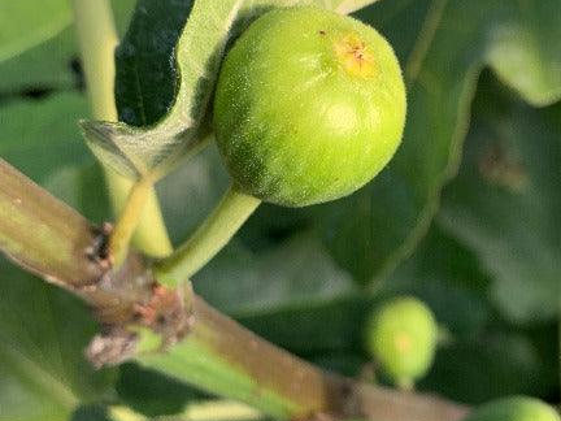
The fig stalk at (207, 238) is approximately 0.2 inches in width.
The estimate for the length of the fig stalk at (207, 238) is 0.7 inches.
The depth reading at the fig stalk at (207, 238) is 8.6 inches.
